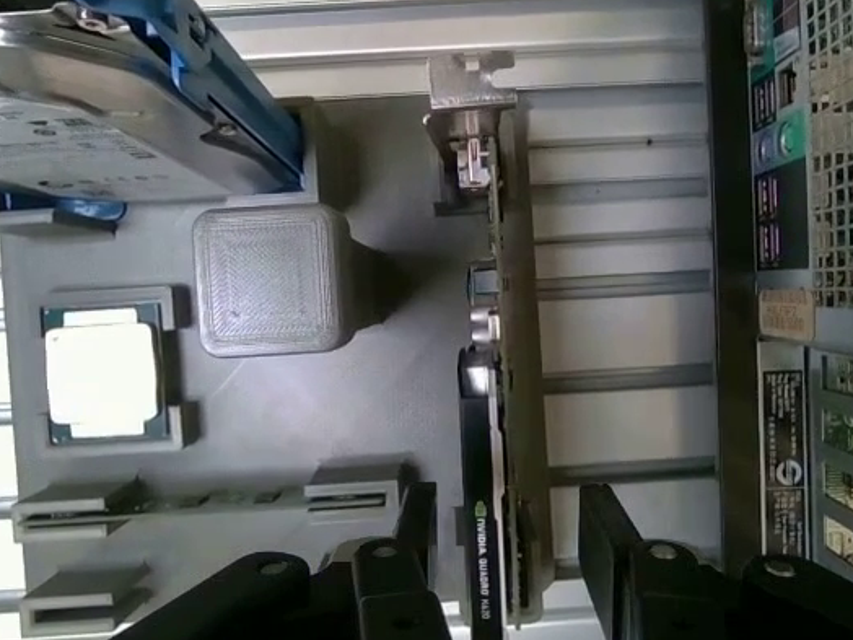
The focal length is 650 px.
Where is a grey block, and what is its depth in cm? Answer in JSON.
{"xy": [271, 279], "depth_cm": 12.3}
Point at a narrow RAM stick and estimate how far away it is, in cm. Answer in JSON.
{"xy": [205, 499], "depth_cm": 25.9}
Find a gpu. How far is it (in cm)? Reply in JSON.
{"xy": [489, 316], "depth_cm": 18.9}
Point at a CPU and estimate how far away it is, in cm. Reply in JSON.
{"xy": [103, 380], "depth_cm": 24.5}
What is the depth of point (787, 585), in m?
0.10
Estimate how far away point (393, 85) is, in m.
0.27
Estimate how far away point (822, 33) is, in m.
0.20
